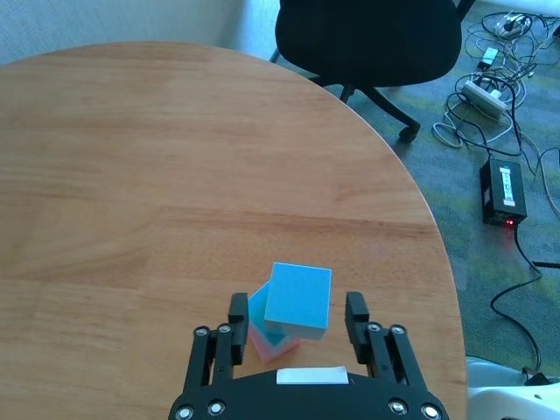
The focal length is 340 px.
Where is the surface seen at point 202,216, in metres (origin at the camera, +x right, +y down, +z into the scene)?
(-0.063, 0.003, 0.294)

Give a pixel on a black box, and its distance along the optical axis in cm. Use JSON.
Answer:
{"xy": [503, 187], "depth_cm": 114.4}

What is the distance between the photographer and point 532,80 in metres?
1.533

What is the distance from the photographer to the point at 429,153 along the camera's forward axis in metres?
1.310

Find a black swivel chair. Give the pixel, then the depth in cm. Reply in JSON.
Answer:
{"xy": [367, 36], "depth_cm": 95.7}

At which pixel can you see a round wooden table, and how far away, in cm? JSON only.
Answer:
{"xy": [132, 175], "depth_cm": 31.6}

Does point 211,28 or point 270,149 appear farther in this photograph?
point 211,28

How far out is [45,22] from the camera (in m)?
0.500

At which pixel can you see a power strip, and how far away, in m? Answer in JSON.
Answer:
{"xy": [487, 95], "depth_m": 1.373}

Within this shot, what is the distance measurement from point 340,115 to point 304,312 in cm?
24.9

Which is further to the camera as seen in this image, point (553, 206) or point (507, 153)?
point (507, 153)

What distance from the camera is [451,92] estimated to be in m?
1.487

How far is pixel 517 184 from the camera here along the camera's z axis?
1152 millimetres

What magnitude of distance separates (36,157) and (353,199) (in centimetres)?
30.2

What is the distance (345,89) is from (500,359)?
101.3 cm

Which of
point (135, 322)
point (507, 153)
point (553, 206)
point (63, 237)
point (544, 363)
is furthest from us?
point (507, 153)

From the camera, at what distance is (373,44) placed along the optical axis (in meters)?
0.950

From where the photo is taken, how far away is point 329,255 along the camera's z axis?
0.275 m

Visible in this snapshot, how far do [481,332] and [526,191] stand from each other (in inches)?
22.81

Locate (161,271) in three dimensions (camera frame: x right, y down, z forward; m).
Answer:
(-0.090, 0.046, 0.268)

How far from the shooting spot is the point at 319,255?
0.275 m
